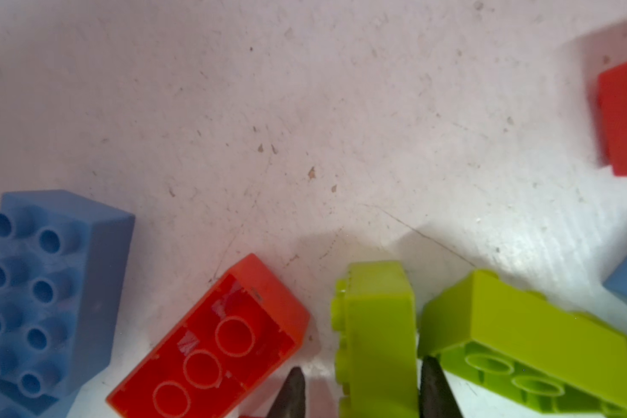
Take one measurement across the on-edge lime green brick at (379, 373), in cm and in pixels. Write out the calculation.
Actual size ≈ 2.3 cm
Opposite edges: (336, 376), (416, 371)
Apparent size = √((416 − 336)² + (376 − 371)²) = 80 px
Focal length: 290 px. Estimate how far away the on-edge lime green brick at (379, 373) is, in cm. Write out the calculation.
Depth = focal length × actual size ÷ apparent size = 290 × 2.3 ÷ 80 = 8.3 cm
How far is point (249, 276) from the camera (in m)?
0.09
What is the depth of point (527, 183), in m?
0.10
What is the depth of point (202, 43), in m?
0.10
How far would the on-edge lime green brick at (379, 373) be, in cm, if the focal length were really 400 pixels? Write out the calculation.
Depth = focal length × actual size ÷ apparent size = 400 × 2.3 ÷ 80 = 11.5 cm
